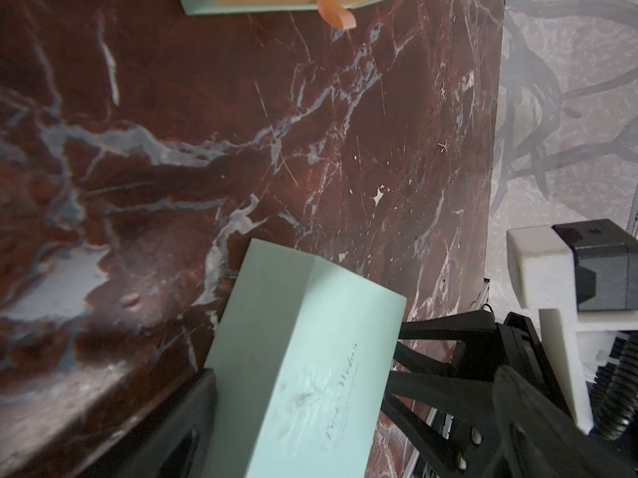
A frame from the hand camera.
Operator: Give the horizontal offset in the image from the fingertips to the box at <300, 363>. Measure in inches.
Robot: 0.7 to the left
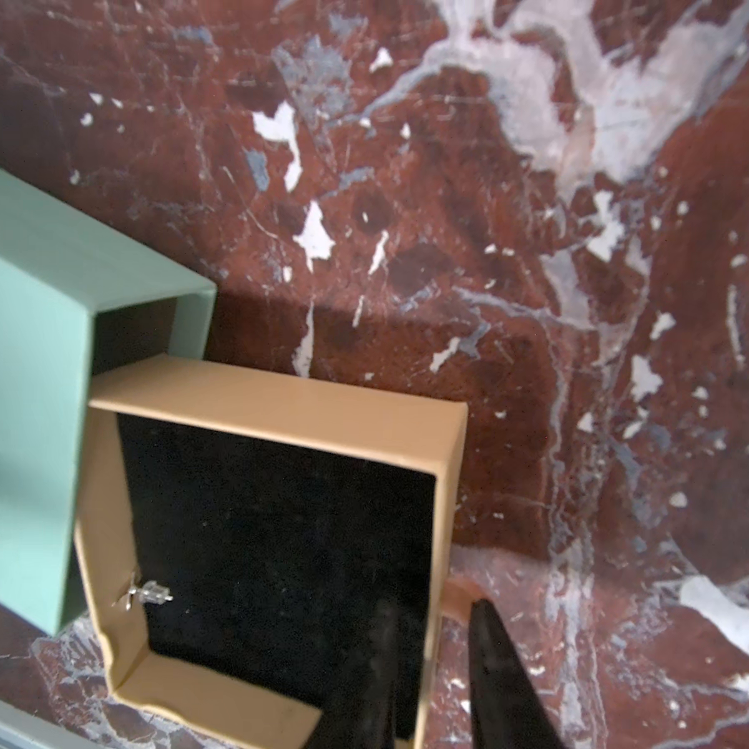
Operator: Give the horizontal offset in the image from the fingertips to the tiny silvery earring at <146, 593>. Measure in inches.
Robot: 3.1 to the left
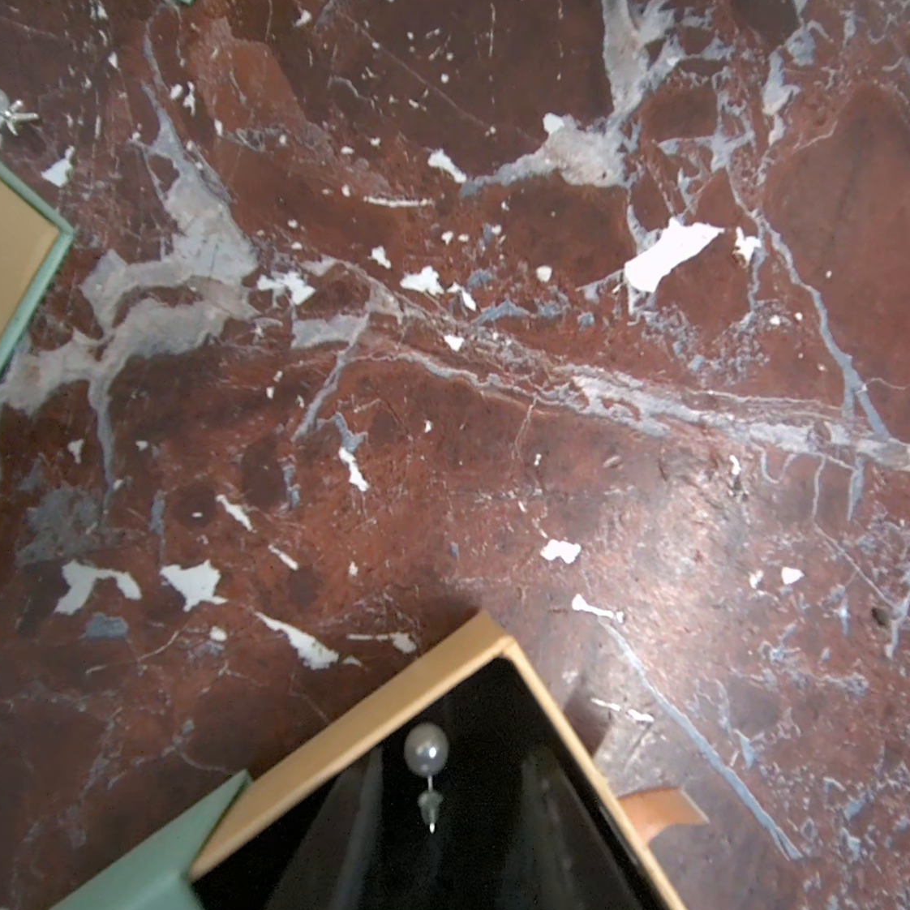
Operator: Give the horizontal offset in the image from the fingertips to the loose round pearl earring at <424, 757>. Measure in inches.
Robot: 0.2 to the left
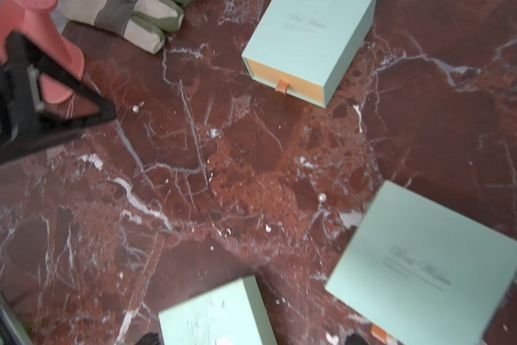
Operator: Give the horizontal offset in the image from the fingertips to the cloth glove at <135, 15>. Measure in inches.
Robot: 6.5 to the left
